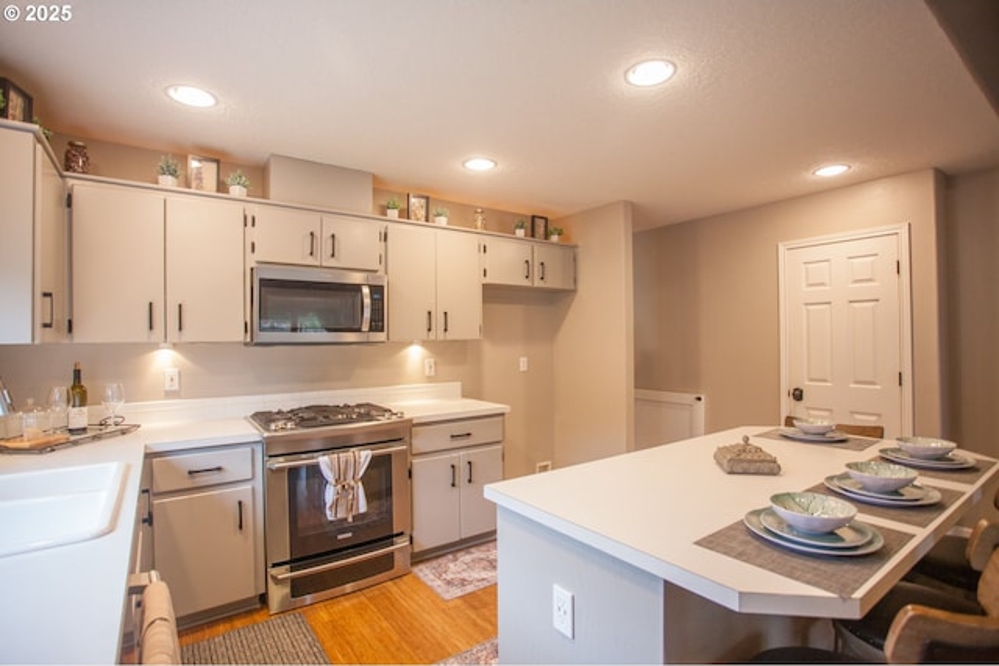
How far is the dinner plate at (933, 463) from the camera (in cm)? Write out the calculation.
Edges: (878, 455), (976, 463)
Physical size ≈ 35.4 cm
Apparent size = √((976 - 878)² + (463 - 455)²) = 98 px
Focal length ≈ 490 px
Distance from the camera = focal length × physical size / apparent size = 490 × 35.4 / 98 = 177.0 cm
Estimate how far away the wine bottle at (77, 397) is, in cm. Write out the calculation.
Edges: (77, 363), (77, 431)
Physical size ≈ 32.4 cm
Apparent size = 431 - 363 = 68 px
Distance from the camera = focal length × physical size / apparent size = 490 × 32.4 / 68 = 233.5 cm
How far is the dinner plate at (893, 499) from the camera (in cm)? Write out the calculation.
Edges: (824, 484), (941, 500)
Physical size ≈ 33.4 cm
Apparent size = √((941 - 824)² + (500 - 484)²) = 118 px
Distance from the camera = focal length × physical size / apparent size = 490 × 33.4 / 118 = 138.7 cm
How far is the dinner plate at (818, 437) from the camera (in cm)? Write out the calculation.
Edges: (779, 432), (848, 439)
Physical size ≈ 30.8 cm
Apparent size = √((848 - 779)² + (439 - 432)²) = 69 px
Distance from the camera = focal length × physical size / apparent size = 490 × 30.8 / 69 = 218.7 cm
